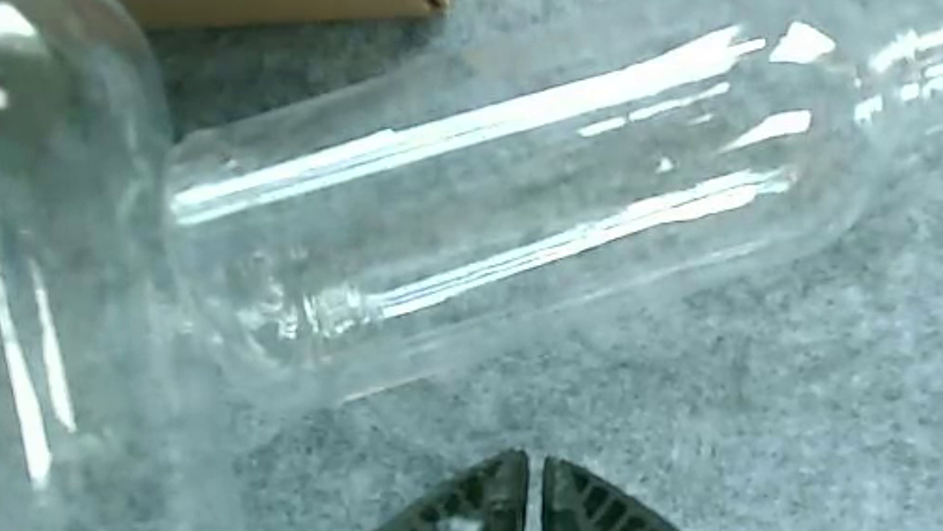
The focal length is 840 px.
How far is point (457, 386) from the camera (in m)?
0.139
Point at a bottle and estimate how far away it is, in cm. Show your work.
Pixel: (377, 232)
Edge pixels: (549, 32), (633, 298)
Size in pixels = sqrt((633 - 549)^2 + (298 - 32)^2) = 279 px
Actual size ≈ 4.9 cm
Depth = focal length * actual size / size in pixels = 840 * 4.9 / 279 = 14.8 cm
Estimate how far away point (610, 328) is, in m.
0.139
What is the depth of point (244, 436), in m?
0.139
